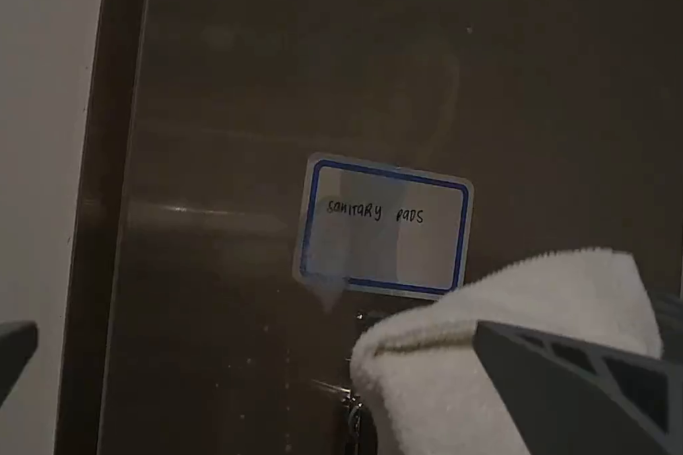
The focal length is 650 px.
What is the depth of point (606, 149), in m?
0.335
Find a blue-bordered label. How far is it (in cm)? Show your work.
Location: (384, 223)
Edge pixels: (376, 293), (391, 167)
Apparent size = sqrt((391 - 376)^2 + (293 - 167)^2) = 127 px
True size ≈ 5.8 cm
Depth = focal length * true size / apparent size = 650 * 5.8 / 127 = 29.7 cm
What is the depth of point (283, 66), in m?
0.294
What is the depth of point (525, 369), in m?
0.096
